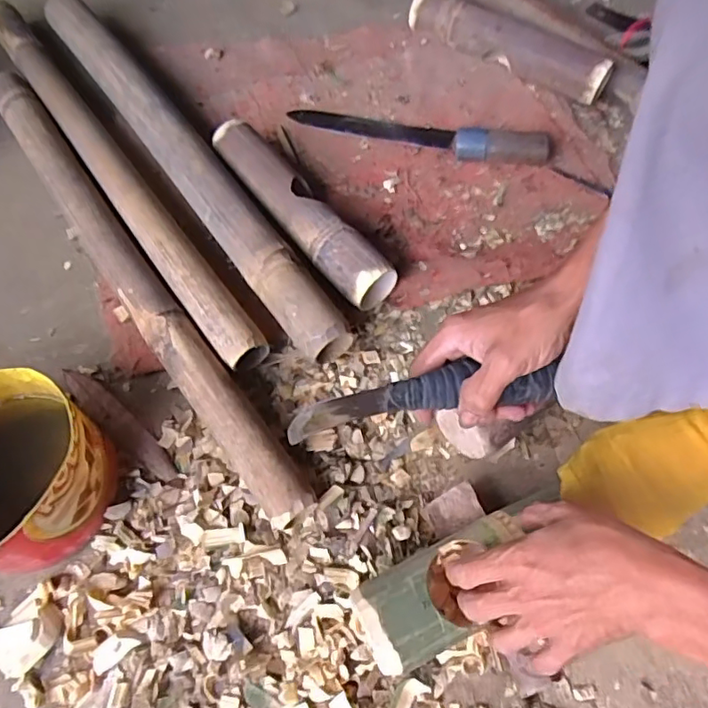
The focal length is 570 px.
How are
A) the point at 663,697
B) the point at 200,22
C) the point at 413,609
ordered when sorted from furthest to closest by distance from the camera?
the point at 200,22 > the point at 663,697 > the point at 413,609

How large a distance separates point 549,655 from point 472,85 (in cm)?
65.2

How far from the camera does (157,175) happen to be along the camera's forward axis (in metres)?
0.67

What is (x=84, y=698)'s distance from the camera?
444 mm

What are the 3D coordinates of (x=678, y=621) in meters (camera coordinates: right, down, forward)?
(0.172, 0.142, 0.303)

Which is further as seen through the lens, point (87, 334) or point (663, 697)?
point (87, 334)

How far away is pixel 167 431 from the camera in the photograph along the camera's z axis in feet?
1.79

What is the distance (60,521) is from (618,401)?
1.361 feet

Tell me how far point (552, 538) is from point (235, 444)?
267 mm

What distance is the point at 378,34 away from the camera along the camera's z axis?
0.78 m

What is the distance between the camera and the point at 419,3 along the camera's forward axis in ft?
2.41

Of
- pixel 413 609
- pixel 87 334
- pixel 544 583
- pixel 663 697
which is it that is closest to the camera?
pixel 544 583

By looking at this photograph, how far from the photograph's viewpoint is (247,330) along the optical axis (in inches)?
20.87

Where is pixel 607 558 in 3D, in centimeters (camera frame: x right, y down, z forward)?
(14.6, 11.7, 32.8)

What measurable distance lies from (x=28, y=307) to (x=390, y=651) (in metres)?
0.49

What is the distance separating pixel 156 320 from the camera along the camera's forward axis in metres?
0.54

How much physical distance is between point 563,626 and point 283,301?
1.147 ft

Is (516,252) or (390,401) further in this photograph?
(516,252)

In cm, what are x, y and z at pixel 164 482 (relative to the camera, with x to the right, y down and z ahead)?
(-17.4, 11.8, 52.4)

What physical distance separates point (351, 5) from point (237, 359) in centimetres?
58.4

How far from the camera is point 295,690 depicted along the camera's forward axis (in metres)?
0.45

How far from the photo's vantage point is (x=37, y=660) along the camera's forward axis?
451 millimetres

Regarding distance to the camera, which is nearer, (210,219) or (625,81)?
(210,219)
